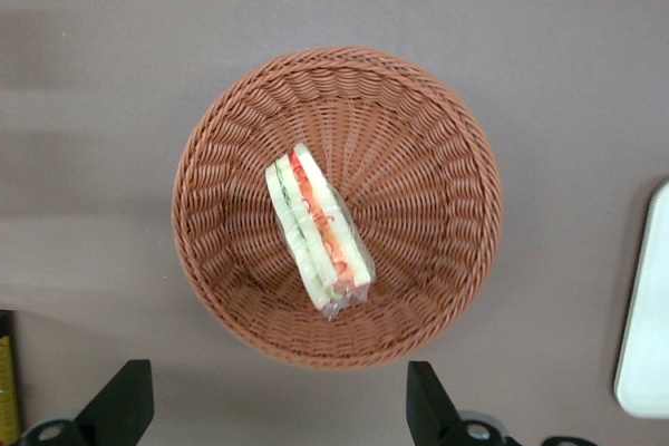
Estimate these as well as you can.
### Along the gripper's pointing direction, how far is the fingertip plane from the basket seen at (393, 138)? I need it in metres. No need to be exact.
0.26 metres

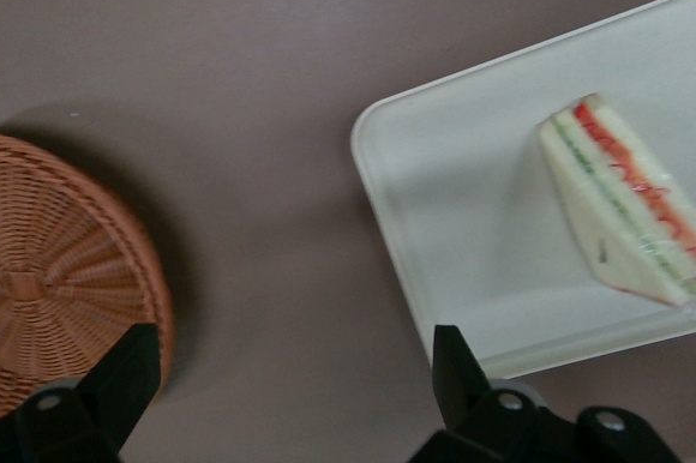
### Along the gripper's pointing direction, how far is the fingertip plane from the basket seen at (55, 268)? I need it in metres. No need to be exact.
0.23 metres

